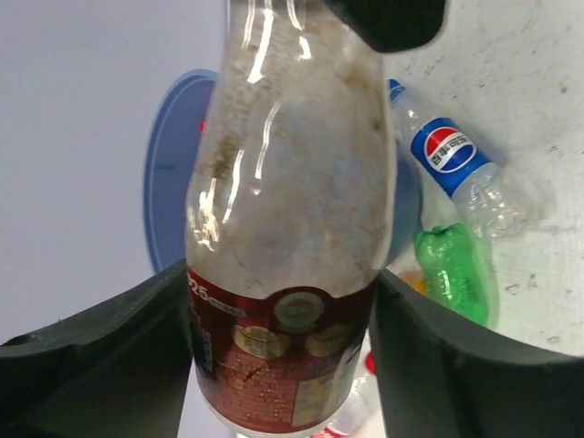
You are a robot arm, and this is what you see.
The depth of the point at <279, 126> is 7.7cm.
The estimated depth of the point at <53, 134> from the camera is 62.5cm.
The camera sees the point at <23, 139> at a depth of 59.8cm.
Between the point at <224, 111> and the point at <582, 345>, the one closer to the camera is the point at <224, 111>.
